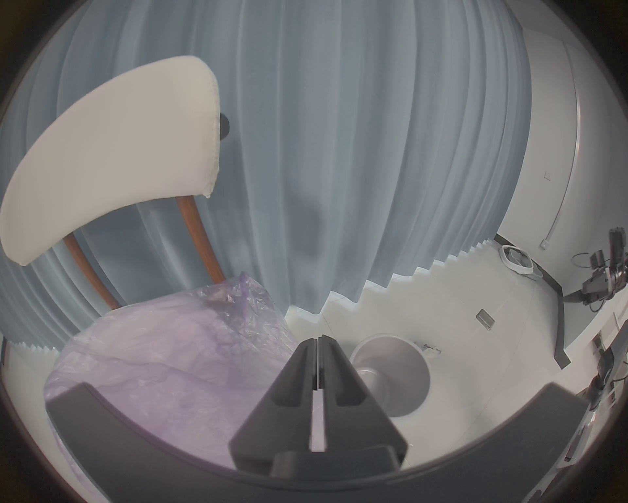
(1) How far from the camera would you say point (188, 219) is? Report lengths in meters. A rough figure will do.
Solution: 0.23 m.
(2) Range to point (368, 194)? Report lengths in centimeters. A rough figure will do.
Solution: 49 cm.
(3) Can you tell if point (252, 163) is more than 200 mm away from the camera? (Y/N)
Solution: Y.
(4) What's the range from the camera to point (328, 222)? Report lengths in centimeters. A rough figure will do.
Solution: 43 cm.
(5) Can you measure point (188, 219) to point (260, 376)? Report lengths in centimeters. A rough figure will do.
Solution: 25 cm.
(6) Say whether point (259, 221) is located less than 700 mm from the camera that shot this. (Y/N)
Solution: Y.
